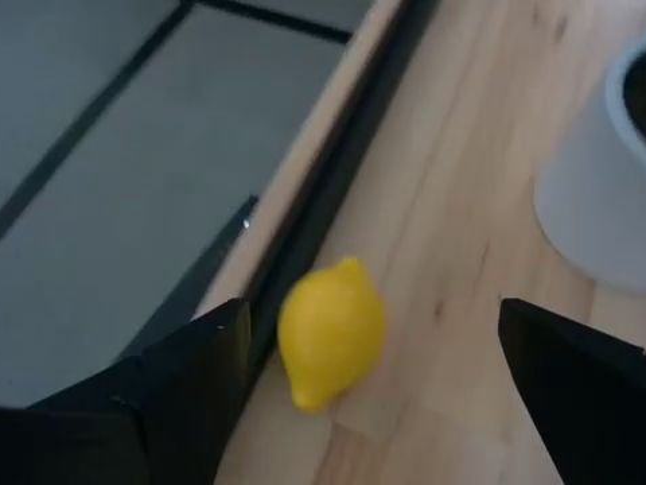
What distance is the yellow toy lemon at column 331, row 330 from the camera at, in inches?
Approximately 6.7 in.
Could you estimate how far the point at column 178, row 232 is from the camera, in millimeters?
Depth: 1205 mm.
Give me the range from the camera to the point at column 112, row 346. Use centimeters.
It's about 106.9 cm away.
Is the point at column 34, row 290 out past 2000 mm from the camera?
no
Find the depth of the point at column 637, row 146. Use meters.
About 0.153 m.
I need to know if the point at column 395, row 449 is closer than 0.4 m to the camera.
yes
